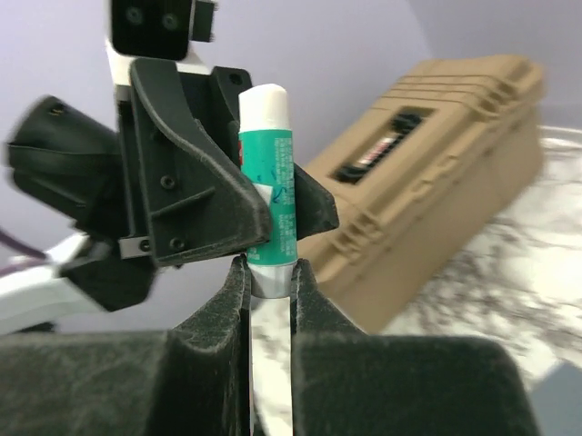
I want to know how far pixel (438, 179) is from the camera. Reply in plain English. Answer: The depth is 46.6 cm.
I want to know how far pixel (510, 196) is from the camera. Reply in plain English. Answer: The depth is 57.6 cm.
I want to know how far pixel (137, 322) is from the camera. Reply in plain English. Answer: The depth is 76.6 cm.
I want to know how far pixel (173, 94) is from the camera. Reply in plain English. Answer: The depth is 17.1 cm.
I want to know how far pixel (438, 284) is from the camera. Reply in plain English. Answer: The depth is 56.7 cm.
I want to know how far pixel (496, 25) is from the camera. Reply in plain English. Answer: The depth is 60.1 cm.
